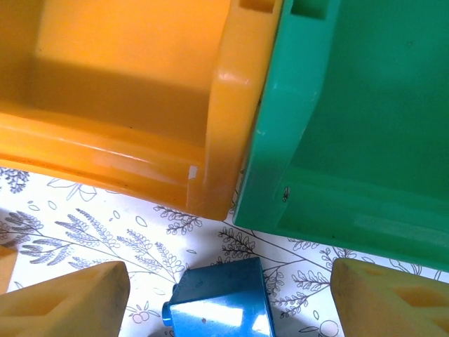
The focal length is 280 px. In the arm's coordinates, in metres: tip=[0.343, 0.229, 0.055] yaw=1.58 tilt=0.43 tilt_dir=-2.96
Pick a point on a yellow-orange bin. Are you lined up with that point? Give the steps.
Yellow-orange bin: pixel (140, 91)
Going straight down, the gripper lands at: (235, 239)
Offset right in the image ≈ -0.043 m
Offset up in the image ≈ 0.072 m
Image right, in the arm's axes = (cos(yaw), sin(yaw)) = (cos(1.58), sin(1.58)) = (-0.009, 1.000)
Image up, in the arm's axes = (-sin(yaw), cos(yaw)) = (-1.000, -0.009)
Move = offset right × image right + offset up × image up = -0.043 × (-0.009, 1.000) + 0.072 × (-1.000, -0.009) = (-0.072, -0.044) m
Goal = tip + move = (0.343, 0.229) + (-0.072, -0.044) = (0.271, 0.185) m
Length of the move = √((-0.072)² + (-0.044)²) = 0.084 m
Lined up (within 0.02 m)? 0.084 ≥ 0.02, so no
